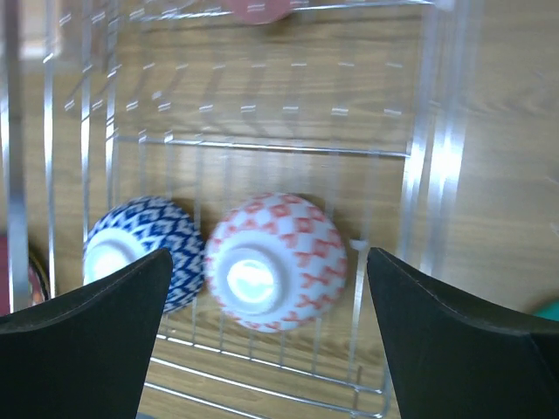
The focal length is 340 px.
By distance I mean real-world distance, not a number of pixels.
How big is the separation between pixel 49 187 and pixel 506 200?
0.463 m

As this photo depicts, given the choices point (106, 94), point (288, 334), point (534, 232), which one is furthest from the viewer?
point (106, 94)

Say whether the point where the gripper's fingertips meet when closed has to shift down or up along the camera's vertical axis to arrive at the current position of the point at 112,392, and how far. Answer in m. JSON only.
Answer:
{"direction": "down", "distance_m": 0.033}

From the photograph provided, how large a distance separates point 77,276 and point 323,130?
32.9 centimetres

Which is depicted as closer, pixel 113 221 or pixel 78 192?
pixel 113 221

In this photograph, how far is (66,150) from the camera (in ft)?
1.261

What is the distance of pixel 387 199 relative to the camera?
28.7 centimetres

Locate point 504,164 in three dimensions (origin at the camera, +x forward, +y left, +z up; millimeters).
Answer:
(259, -170, 36)

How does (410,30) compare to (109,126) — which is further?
(109,126)

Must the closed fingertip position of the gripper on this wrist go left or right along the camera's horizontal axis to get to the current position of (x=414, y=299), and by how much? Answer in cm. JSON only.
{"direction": "right", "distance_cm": 4.4}

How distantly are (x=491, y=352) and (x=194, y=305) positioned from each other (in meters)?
0.327

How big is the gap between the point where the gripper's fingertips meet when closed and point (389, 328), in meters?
0.057

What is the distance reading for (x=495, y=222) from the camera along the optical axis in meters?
0.265

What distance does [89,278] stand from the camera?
0.283m

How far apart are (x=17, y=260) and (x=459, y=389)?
317 mm

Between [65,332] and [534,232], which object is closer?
[65,332]

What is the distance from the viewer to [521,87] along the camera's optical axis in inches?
9.88

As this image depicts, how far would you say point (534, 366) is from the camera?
0.171 ft

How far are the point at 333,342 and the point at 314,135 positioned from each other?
18.8cm

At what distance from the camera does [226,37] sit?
31.4 cm

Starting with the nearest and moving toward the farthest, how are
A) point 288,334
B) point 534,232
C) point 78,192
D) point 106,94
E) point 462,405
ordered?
point 462,405 → point 534,232 → point 288,334 → point 106,94 → point 78,192

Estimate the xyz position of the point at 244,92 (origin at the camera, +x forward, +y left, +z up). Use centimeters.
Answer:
(31.5, 3.5, 10.9)

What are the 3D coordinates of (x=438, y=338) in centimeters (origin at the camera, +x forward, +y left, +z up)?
(8.3, -3.8, -3.1)

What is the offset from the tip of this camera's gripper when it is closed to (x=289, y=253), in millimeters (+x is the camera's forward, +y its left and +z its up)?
(91, -11, -10)

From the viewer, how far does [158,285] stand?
135mm

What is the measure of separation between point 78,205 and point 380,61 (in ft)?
1.151

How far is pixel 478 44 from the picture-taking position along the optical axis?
256 mm
